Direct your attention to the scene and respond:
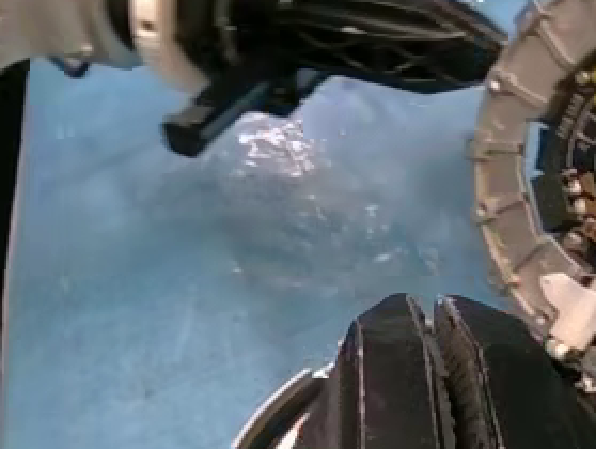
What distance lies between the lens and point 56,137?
452 millimetres

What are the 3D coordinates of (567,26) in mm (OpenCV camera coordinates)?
(59, -44, 185)

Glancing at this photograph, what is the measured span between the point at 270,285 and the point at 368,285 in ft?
0.12

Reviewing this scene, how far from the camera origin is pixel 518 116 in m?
0.20

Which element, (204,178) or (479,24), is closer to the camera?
(479,24)

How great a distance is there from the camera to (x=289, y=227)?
32.3 cm

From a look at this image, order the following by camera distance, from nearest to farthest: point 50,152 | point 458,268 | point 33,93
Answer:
point 458,268
point 50,152
point 33,93

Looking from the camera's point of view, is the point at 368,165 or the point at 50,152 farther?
the point at 50,152

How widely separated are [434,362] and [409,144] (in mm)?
268

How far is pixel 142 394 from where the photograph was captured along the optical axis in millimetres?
273

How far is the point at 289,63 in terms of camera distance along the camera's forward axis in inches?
10.71

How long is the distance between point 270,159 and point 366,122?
4.5cm

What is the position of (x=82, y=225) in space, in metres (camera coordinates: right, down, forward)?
(-0.094, 0.001, 0.372)

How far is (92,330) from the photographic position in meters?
0.31

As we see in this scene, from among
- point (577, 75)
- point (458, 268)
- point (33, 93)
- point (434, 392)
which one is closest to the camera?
point (434, 392)

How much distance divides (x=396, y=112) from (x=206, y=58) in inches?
4.67

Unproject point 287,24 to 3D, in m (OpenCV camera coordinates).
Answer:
(-0.003, -0.061, 0.262)

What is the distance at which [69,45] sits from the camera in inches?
12.14

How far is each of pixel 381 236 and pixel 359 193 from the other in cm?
3.1

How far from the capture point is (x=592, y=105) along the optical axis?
0.18 metres

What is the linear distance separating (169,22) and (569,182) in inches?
5.43

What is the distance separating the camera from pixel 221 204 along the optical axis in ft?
1.15

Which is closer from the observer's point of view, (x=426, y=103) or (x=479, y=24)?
(x=479, y=24)
